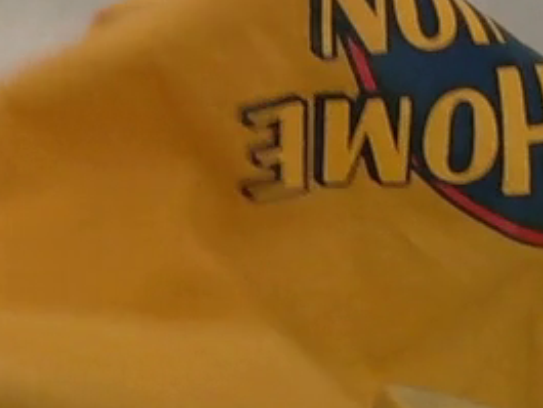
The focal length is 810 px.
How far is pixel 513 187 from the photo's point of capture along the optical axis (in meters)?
0.209

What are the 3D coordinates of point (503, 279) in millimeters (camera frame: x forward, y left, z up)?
(223, -58, -19)

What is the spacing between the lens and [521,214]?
0.699 feet

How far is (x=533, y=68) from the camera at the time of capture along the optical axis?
19.9 centimetres

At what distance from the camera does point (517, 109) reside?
0.202 m

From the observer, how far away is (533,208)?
213mm

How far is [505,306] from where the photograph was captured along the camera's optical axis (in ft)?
0.741

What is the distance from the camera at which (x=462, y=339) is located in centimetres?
22.5

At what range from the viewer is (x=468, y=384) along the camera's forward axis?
22.5 cm
